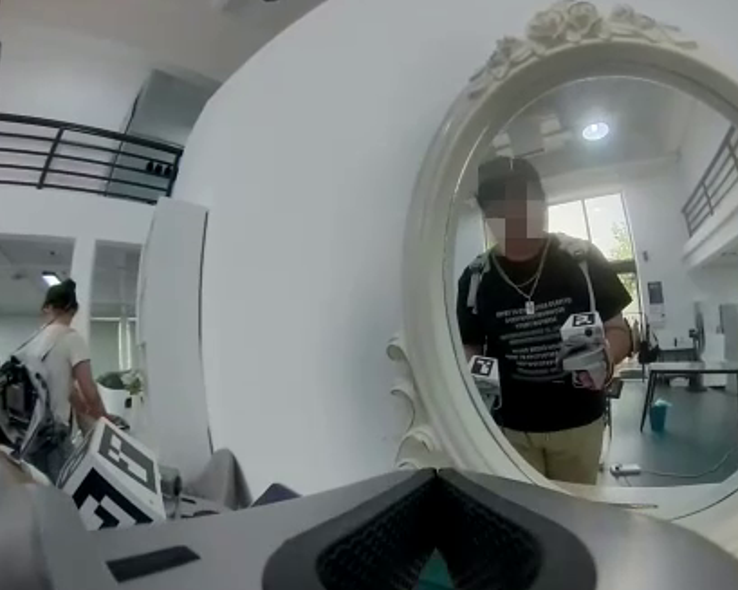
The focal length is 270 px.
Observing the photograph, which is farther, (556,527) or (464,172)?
(464,172)

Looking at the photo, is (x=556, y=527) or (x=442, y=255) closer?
(x=556, y=527)

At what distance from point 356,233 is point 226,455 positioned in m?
1.00

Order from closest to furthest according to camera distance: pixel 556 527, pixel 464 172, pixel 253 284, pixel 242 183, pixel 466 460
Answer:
pixel 556 527, pixel 466 460, pixel 464 172, pixel 253 284, pixel 242 183

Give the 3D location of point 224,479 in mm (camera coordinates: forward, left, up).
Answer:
(847, 561, -633)

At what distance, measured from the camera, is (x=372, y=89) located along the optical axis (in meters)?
0.52

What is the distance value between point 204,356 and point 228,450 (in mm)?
420

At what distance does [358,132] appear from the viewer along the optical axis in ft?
1.72

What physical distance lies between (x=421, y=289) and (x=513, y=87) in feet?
0.97

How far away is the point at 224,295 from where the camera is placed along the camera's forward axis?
98.4cm

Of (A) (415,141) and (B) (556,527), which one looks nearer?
(B) (556,527)

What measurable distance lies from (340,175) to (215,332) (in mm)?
827

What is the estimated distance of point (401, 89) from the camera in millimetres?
459

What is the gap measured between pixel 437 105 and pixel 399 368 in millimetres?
415

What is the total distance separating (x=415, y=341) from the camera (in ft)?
1.09

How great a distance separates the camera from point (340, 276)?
0.50 meters

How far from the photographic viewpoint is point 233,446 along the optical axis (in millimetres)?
920

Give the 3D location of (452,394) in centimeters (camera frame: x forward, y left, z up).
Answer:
(29.4, -9.4, -11.6)

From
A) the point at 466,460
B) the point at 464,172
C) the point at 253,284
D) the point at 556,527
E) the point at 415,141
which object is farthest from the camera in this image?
the point at 253,284

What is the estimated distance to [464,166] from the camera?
33.5 centimetres

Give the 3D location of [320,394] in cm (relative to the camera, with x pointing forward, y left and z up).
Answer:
(52.3, 10.1, -19.1)

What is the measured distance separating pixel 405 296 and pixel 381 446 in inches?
9.80

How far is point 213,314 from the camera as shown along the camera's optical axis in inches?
42.35
